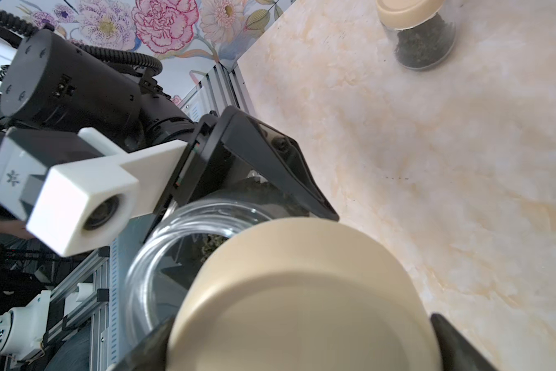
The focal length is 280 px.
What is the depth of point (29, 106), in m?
0.16
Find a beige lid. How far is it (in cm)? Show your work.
Location: (303, 349)
Opposite edges: (173, 326), (431, 326)
Size in pixels = 431 - 173 = 258 px
True size ≈ 7.2 cm
Distance from the camera = focal length · true size / size in pixels = 280 · 7.2 / 258 = 7.8 cm
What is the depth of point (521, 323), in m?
0.27
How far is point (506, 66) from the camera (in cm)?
34.7
